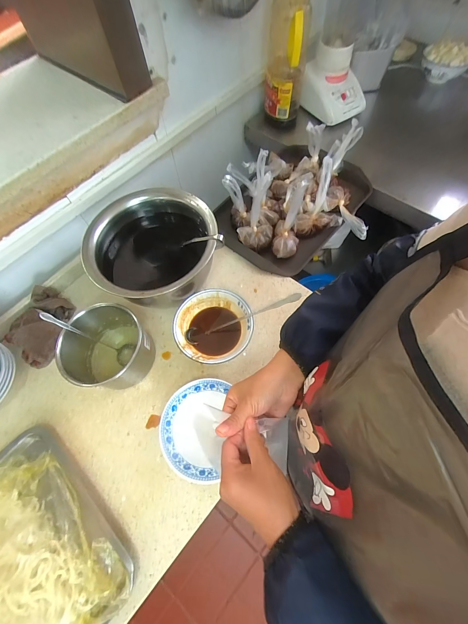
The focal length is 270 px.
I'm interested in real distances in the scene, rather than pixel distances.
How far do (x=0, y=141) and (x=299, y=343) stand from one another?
2.198 feet

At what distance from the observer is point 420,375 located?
6.32 inches

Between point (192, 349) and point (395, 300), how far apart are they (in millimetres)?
398

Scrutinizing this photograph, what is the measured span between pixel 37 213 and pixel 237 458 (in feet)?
2.127

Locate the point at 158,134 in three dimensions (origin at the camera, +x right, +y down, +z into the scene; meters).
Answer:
(-0.191, -0.450, 0.686)

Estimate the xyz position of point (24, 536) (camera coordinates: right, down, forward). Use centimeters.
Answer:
(-33.9, 36.3, 43.8)

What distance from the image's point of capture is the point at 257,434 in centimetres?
30.8

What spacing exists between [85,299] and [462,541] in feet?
2.589

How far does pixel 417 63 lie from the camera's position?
941mm

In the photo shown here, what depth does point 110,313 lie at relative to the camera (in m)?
0.562

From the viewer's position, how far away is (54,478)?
48.9 cm

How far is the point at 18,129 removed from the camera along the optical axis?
0.545 m

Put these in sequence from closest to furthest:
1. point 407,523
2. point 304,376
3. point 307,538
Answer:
point 407,523 < point 307,538 < point 304,376

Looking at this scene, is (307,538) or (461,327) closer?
(461,327)

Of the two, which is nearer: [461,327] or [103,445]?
[461,327]

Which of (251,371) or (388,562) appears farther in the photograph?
(251,371)

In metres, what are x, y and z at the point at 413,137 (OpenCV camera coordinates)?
(0.675, -0.655, 1.015)

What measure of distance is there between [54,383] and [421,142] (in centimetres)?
140.6

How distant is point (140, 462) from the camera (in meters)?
0.504

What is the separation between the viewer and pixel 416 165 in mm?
1055

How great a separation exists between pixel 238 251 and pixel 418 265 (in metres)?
0.485

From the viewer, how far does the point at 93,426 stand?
1.762ft

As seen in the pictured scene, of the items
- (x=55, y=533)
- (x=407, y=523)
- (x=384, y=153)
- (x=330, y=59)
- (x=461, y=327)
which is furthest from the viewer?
(x=384, y=153)
